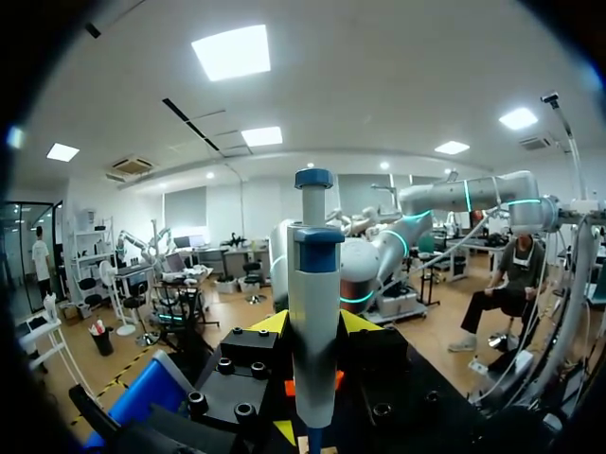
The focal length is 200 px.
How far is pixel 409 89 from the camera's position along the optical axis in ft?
5.311

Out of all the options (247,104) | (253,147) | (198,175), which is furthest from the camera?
(198,175)

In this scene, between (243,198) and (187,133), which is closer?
(187,133)

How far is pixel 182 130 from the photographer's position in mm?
2051

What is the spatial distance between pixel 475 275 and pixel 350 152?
362.2 centimetres

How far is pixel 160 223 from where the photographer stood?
5.014 metres

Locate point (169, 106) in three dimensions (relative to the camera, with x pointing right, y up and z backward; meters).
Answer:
(-1.552, 1.424, -1.415)

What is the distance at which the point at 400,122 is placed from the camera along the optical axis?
8.182ft

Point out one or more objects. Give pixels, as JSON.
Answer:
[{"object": "white pipette", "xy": [312, 331]}]

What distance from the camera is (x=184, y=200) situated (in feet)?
16.560

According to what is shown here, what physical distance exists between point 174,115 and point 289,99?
1410 millimetres

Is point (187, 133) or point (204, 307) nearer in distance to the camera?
point (187, 133)

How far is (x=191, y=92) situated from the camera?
4.432 feet

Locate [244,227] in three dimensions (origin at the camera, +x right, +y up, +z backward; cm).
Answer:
(-180.8, 25.4, -515.5)

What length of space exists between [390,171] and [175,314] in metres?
5.792

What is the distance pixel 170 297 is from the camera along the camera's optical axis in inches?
84.62

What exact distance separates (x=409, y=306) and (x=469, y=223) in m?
5.397

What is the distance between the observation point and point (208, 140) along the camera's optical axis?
102.08 inches
